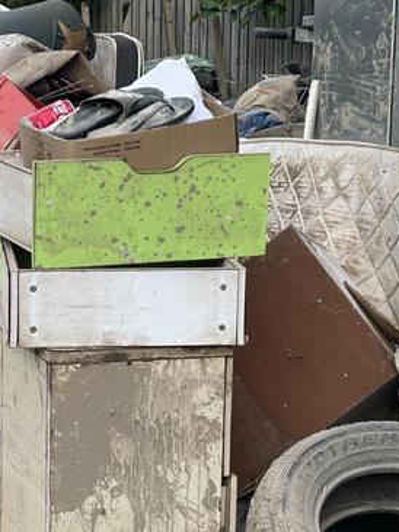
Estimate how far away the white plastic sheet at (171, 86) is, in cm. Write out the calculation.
Edge pixels: (164, 59), (208, 119)
Real size ≈ 26.5 cm
Apparent size = √((208 − 164)² + (119 − 59)²) = 74 px
Focal length ≈ 1190 px
Distance from the camera = focal length × real size / apparent size = 1190 × 26.5 / 74 = 426.1 cm
